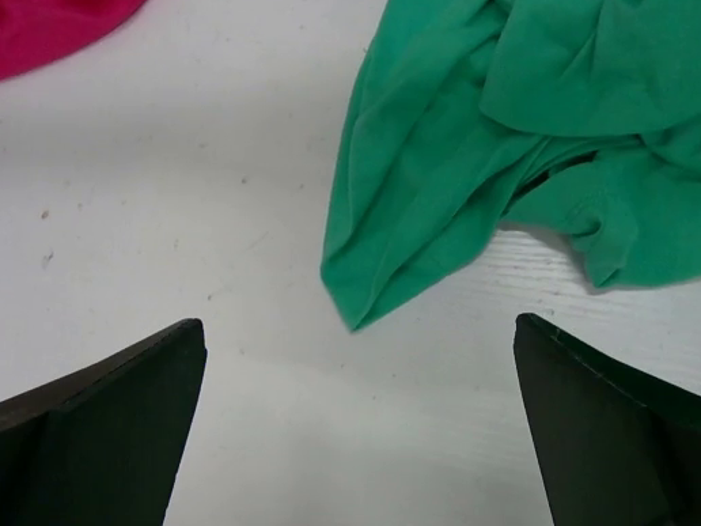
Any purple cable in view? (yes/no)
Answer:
No.
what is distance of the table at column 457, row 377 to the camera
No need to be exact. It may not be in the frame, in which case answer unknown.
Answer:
~24 cm.
